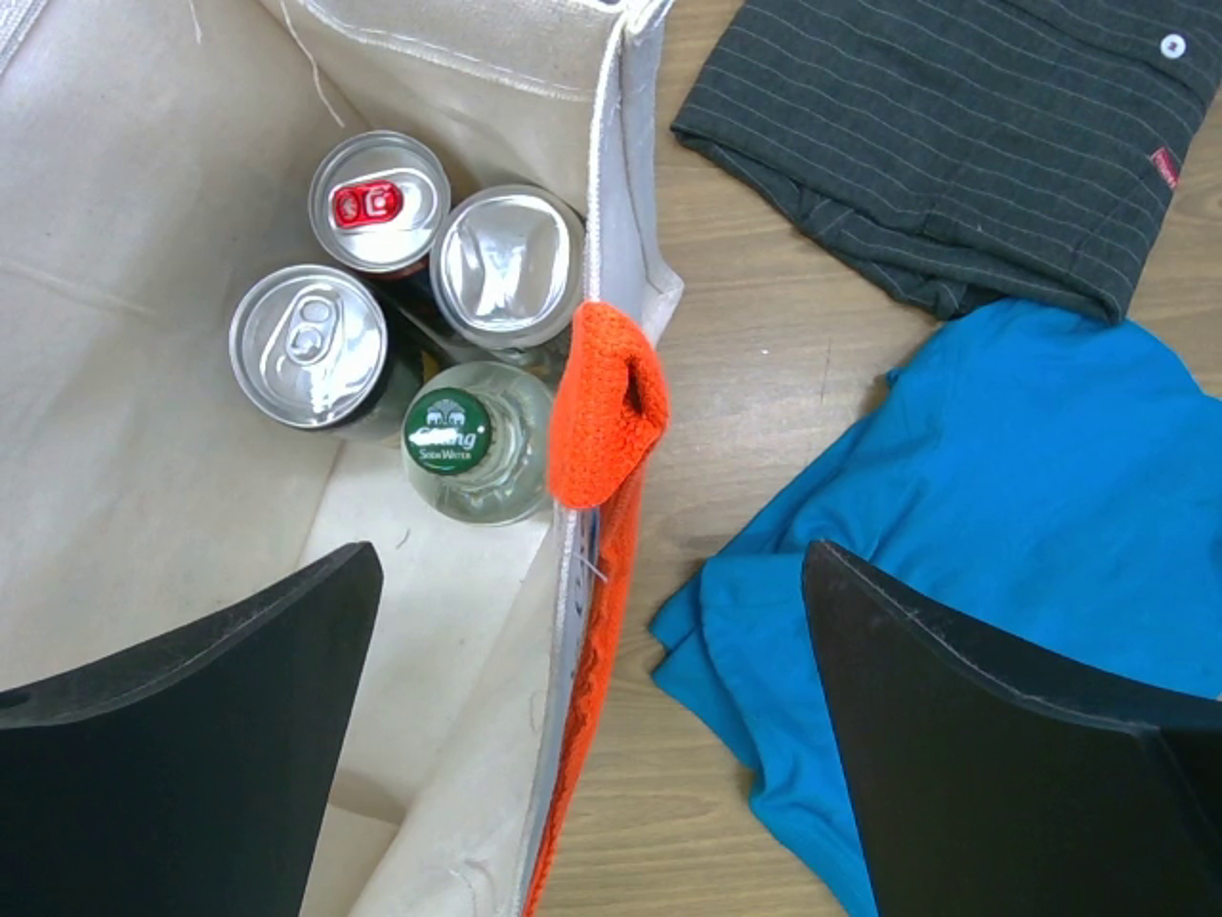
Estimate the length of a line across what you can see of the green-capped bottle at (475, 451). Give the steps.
Real size ≈ 5.8 cm
Edge pixels: (472, 522), (479, 363)
Size in pixels = √((479 − 472)² + (522 − 363)²) = 159 px
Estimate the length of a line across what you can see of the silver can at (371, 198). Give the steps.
Real size ≈ 4.9 cm
Edge pixels: (315, 173), (437, 228)
Size in pixels = √((437 − 315)² + (228 − 173)²) = 134 px
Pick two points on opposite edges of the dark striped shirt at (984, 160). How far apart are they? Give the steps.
Real size ≈ 22.9 cm
Edge pixels: (715, 160), (1182, 160)
Size in pixels = 1182 − 715 = 467 px
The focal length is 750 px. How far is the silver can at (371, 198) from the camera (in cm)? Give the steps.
Distance from the camera = focal length × real size ÷ size in pixels = 750 × 4.9 ÷ 134 = 27.4 cm
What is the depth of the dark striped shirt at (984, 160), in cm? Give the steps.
Distance from the camera = focal length × real size ÷ size in pixels = 750 × 22.9 ÷ 467 = 36.8 cm
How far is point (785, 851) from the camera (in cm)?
38.9
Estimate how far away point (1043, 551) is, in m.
0.377
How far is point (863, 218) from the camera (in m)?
0.388
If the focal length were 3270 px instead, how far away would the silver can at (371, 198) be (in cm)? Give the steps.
Distance from the camera = focal length × real size ÷ size in pixels = 3270 × 4.9 ÷ 134 = 119.6 cm
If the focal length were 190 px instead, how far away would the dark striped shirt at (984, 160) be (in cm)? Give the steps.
Distance from the camera = focal length × real size ÷ size in pixels = 190 × 22.9 ÷ 467 = 9.3 cm
